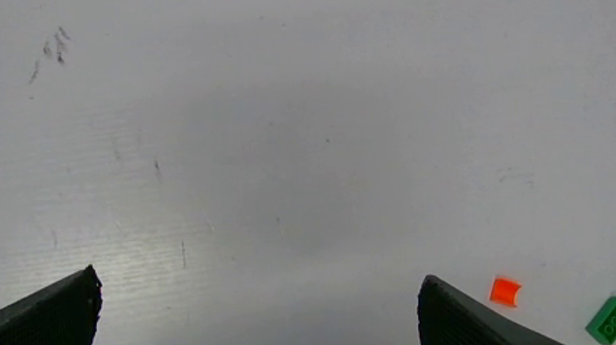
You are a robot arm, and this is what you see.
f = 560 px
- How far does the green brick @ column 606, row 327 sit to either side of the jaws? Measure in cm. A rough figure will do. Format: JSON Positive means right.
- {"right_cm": 23}
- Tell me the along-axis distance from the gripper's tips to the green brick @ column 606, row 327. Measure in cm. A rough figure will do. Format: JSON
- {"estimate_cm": 10}
